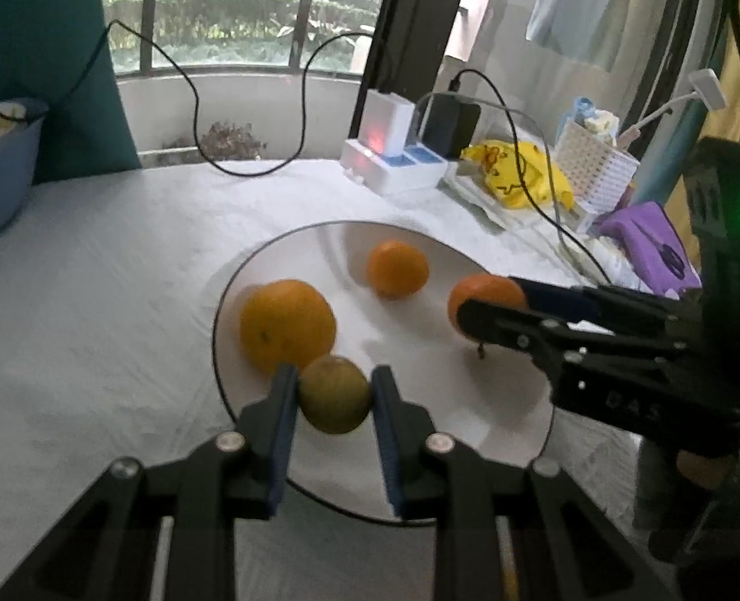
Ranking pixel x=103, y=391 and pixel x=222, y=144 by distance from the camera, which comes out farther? Pixel x=222, y=144
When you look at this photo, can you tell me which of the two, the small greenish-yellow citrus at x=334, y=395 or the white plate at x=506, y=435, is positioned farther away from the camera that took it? The white plate
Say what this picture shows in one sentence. Two black grippers are handling small round fruits over a white plate with a dark rim, on a table covered with a white cloth.
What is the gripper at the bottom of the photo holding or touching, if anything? It is holding a small, round, greenish-yellow fruit between its two fingers.
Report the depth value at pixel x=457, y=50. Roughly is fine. 170 cm
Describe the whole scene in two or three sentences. A white plate with a dark rim sits on a white-covered table, with orange fruits on it and two black grippers each holding a round fruit over it. Behind it are white and black plugs with cables, a yellow packet, a white basket and a purple item. A window with greenery outside and some curtains are in the background.
